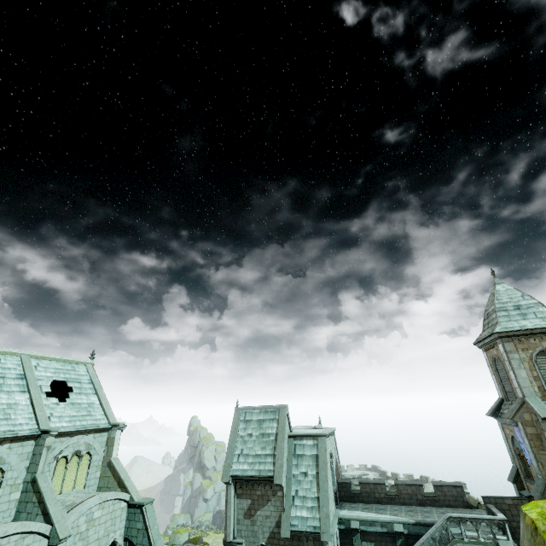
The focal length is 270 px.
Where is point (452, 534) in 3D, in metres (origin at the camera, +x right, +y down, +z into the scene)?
(12.44, 18.11, 18.91)

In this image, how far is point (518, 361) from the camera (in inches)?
846

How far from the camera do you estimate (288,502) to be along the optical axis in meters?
22.0

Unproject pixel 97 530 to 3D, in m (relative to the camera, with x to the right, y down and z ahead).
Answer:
(-11.62, 17.05, 18.09)

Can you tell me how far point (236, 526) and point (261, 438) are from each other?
21.3ft

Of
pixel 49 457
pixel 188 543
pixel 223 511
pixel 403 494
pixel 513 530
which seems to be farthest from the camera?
pixel 223 511

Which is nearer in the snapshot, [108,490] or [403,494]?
[108,490]

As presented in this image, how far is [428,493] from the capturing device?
2458cm

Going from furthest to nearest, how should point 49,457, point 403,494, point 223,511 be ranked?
1. point 223,511
2. point 403,494
3. point 49,457

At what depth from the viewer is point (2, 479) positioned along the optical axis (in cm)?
1666

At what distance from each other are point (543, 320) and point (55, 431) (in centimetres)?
3762

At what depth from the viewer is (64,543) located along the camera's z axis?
1620 centimetres

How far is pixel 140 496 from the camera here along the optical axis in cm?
2091

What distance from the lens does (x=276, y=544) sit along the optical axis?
2098 centimetres

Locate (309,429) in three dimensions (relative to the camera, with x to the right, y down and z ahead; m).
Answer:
(3.94, 17.01, 29.66)

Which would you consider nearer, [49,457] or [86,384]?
[49,457]

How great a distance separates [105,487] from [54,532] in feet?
21.7

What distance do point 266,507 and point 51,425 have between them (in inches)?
694

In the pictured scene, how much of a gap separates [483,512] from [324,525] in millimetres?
13526

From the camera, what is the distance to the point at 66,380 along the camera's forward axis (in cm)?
2416

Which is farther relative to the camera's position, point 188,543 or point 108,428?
point 188,543

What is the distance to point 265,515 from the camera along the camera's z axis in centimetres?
2195

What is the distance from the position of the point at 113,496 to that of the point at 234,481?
9.19 meters
